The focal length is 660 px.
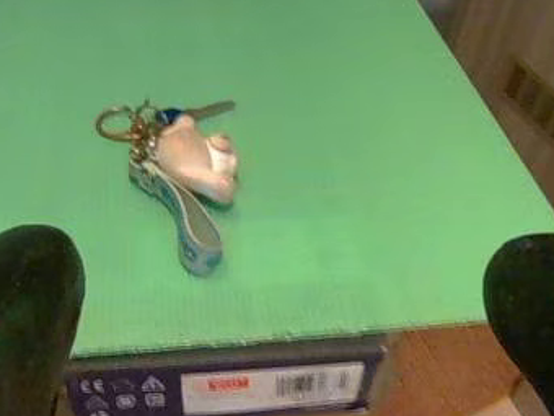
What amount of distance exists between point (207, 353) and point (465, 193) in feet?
0.496

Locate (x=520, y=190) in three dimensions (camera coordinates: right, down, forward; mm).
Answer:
(119, -9, 333)

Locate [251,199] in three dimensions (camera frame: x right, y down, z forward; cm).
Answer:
(-1.3, -0.4, 31.4)

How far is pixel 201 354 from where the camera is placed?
0.262 metres

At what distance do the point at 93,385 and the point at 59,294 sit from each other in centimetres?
19.0

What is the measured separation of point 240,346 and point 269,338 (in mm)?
12

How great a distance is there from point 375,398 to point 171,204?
0.416ft

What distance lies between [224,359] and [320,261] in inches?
2.42

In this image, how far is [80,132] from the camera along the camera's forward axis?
1.122ft

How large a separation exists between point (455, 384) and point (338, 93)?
1.888 feet

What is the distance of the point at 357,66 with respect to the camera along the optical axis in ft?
1.328

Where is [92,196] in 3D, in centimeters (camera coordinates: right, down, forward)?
(-8.8, -0.5, 30.9)

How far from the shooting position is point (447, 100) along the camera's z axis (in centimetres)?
38.4

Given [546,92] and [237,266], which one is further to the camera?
[546,92]

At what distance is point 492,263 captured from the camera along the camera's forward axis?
10.2 centimetres

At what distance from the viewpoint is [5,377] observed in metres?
0.070

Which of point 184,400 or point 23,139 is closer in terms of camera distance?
point 184,400

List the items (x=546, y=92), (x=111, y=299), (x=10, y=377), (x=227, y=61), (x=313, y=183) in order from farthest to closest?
(x=546, y=92)
(x=227, y=61)
(x=313, y=183)
(x=111, y=299)
(x=10, y=377)

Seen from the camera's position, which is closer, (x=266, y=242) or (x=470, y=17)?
(x=266, y=242)

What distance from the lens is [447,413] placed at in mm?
820

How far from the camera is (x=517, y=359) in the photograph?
0.099 meters

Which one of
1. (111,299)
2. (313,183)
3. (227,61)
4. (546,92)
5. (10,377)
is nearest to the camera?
(10,377)

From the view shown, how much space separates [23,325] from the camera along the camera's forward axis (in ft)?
0.251
